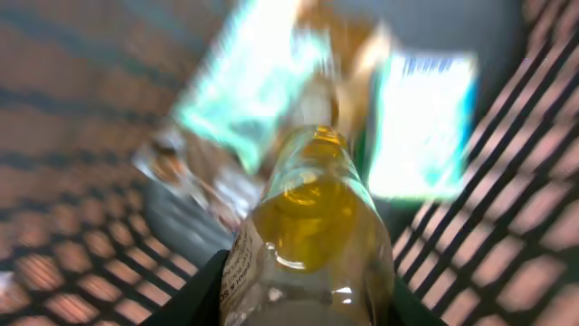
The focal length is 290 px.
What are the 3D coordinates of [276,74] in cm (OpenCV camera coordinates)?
(-1.2, -7.6, 25.0)

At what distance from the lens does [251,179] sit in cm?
25.8

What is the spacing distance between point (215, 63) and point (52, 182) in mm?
148

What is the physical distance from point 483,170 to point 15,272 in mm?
318

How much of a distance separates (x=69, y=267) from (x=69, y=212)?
0.129ft

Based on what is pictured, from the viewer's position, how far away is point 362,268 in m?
0.067

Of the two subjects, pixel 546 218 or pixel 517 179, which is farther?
pixel 517 179

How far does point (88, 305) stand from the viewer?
20.2cm

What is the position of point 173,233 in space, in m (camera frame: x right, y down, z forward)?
(-0.120, 0.071, 0.301)

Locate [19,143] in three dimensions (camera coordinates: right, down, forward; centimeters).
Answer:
(-14.0, -1.0, 15.0)

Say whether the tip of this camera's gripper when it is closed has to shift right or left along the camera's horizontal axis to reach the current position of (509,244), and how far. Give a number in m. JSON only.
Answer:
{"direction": "right", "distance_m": 0.126}

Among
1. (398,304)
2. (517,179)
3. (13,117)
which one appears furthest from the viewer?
(517,179)

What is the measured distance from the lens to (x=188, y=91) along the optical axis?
0.256 metres

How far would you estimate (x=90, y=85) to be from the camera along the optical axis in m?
0.171

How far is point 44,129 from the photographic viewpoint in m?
0.159

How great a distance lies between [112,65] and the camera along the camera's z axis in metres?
0.176

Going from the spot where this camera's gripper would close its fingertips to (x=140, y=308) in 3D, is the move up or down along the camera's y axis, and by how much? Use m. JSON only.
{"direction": "down", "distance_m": 0.077}

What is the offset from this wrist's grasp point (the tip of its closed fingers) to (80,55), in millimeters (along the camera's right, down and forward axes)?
(-110, -91, 59)

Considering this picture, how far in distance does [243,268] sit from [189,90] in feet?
0.717

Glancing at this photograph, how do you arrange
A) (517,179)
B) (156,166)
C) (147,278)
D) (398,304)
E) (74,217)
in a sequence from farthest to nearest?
(156,166), (147,278), (74,217), (517,179), (398,304)

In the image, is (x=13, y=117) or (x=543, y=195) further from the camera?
(x=543, y=195)

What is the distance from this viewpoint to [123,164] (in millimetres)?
236

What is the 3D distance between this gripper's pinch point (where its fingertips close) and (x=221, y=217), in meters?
0.185

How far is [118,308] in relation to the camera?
21.2cm

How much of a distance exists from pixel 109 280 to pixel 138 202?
0.074m

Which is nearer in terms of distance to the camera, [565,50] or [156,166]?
[565,50]

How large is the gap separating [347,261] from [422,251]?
0.643ft
